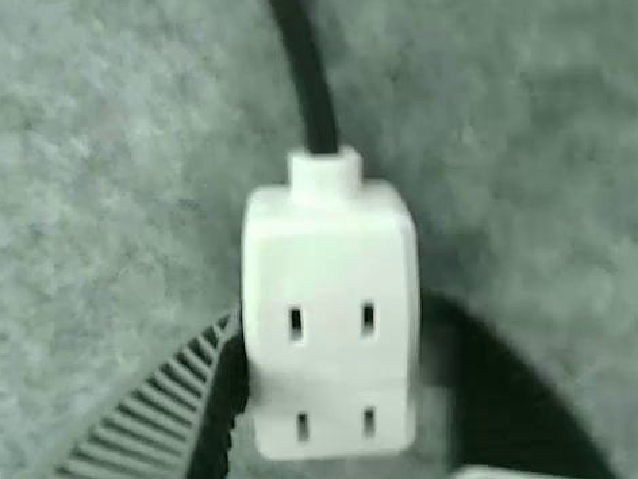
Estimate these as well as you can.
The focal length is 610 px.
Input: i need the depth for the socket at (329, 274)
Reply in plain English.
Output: That's 94 mm.
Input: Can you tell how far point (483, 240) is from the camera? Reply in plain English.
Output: Looks like 118 mm.
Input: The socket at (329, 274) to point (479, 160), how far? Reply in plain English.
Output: They're about 37 mm apart.
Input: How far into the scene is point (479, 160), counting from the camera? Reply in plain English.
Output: That's 110 mm.
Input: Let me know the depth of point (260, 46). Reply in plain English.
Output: Roughly 99 mm from the viewpoint.
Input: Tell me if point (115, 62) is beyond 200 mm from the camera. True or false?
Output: False.
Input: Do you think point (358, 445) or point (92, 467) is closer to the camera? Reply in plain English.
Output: Point (92, 467), by the look of it.
